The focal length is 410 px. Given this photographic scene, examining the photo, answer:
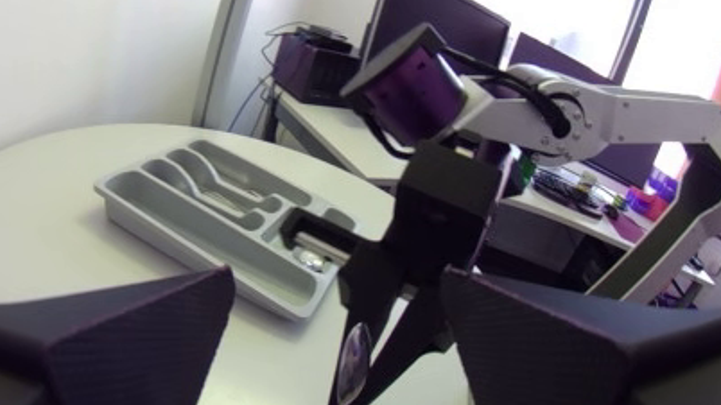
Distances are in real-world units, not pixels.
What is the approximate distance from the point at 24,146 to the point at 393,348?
0.779m

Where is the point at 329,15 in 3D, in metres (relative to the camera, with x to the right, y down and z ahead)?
(-0.159, -0.995, 1.996)

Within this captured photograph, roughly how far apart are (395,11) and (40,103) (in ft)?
3.242

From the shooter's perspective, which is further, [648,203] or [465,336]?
[648,203]

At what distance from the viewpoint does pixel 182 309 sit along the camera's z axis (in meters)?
0.073

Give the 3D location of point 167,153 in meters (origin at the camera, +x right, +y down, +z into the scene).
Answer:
(-0.330, -0.082, 0.638)

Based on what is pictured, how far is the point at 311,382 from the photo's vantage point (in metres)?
0.426

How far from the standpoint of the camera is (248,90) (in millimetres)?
1568

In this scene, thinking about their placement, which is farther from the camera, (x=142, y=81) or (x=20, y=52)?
(x=142, y=81)

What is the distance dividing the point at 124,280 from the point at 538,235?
7.176ft

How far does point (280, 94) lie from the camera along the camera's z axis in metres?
1.365

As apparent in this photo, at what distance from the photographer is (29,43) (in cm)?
52.4

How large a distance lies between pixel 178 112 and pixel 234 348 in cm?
98.3

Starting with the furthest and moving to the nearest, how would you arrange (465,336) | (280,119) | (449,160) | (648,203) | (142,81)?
(648,203)
(280,119)
(142,81)
(449,160)
(465,336)

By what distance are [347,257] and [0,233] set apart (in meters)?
0.511

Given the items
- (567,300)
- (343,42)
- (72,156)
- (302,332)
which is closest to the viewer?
(567,300)

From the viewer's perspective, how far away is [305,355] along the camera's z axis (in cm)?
45.9

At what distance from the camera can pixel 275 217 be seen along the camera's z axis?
609mm

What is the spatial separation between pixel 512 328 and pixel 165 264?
519 millimetres

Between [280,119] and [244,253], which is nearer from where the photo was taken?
[244,253]

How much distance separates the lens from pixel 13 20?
460 mm

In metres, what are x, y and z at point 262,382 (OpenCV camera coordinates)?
(-0.103, 0.198, 0.404)

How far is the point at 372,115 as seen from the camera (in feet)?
0.770
